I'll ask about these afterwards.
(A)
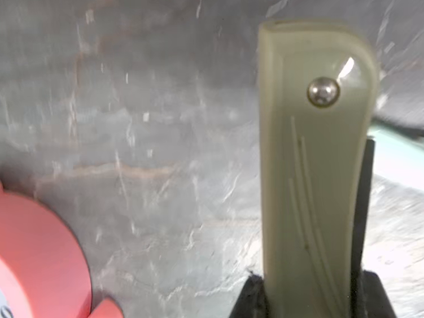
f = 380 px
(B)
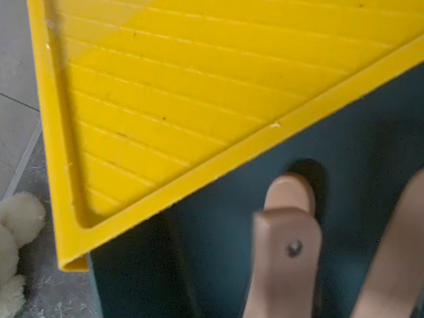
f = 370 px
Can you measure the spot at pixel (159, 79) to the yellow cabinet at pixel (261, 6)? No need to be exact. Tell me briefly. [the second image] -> approx 44 millimeters
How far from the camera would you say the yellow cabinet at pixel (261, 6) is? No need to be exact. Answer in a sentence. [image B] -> The camera is 122 millimeters from the yellow cabinet at pixel (261, 6).
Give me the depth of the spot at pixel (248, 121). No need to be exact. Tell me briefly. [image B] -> The camera is 114 millimeters from the spot at pixel (248, 121).
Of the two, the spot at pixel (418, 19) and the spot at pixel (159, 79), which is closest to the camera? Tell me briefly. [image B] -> The spot at pixel (418, 19).
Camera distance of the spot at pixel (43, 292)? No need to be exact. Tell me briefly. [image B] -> Looks like 436 millimeters.
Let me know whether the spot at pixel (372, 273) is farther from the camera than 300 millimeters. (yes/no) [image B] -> No
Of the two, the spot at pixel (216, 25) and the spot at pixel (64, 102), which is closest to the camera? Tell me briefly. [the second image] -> The spot at pixel (216, 25) is closest.
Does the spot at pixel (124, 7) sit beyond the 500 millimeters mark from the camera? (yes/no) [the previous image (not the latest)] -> No
